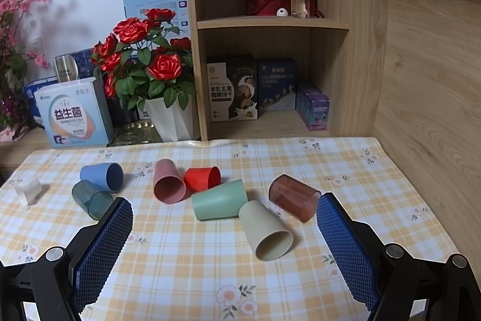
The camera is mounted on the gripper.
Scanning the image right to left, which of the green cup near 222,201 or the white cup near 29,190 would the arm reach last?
the white cup
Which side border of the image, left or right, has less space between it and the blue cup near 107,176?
left
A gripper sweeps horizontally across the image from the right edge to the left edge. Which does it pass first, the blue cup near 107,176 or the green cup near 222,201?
the green cup
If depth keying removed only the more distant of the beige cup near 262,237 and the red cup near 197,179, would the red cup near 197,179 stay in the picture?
no
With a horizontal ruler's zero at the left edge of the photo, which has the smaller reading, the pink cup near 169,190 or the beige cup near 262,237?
the pink cup
